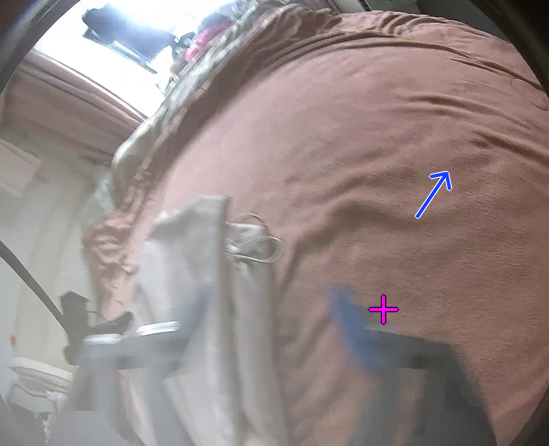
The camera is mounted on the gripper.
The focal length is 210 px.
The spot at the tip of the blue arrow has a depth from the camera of 0.120 m.
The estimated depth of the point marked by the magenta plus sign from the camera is 0.119 m.
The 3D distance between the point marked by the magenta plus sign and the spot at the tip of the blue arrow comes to 0.113 m.
